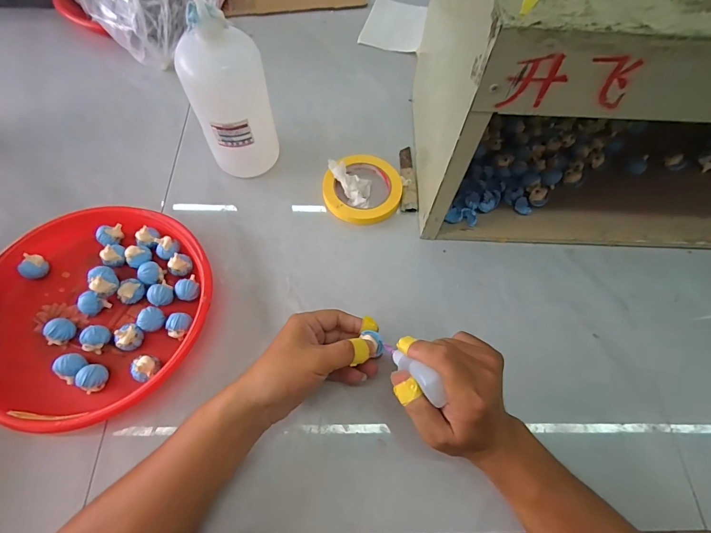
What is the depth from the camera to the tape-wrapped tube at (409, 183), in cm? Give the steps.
Edge pixels: (407, 146), (409, 212)
Physical size across the line of sight ≈ 9.5 cm
Apparent size = √((409 − 407)² + (212 − 146)²) = 66 px
Focal length ≈ 370 px
Depth = focal length × physical size ÷ apparent size = 370 × 9.5 ÷ 66 = 53.3 cm
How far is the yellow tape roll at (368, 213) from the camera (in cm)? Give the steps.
Edge pixels: (322, 189), (402, 189)
Physical size across the line of sight ≈ 11.3 cm
Apparent size = 402 − 322 = 80 px
Depth = focal length × physical size ÷ apparent size = 370 × 11.3 ÷ 80 = 52.3 cm
